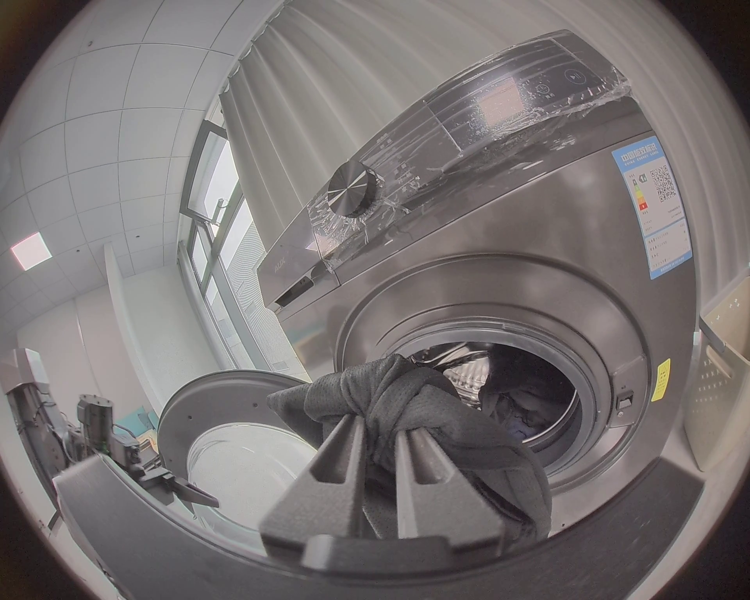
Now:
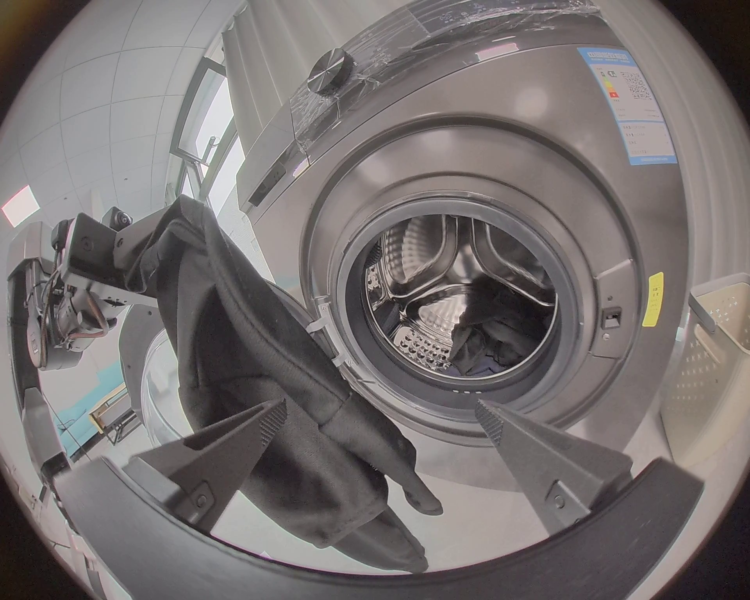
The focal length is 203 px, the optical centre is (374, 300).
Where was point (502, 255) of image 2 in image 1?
hidden
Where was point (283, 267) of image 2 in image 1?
[317, 365]
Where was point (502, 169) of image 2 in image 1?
[530, 300]
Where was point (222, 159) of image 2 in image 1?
[231, 219]
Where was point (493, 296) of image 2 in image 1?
[516, 359]
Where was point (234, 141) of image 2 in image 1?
[241, 202]
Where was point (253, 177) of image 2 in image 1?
[276, 278]
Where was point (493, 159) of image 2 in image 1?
[522, 292]
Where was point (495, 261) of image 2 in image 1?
hidden
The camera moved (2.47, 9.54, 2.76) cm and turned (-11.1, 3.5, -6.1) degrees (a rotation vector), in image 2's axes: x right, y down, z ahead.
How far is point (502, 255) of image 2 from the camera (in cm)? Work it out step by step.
Match in image 1: hidden, so can't triangulate
Estimated depth ≈ 39.9 cm
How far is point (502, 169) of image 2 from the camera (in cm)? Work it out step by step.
Match in image 1: (530, 300)
Lens distortion: too large to triangulate
Estimated depth ≈ 13.7 cm
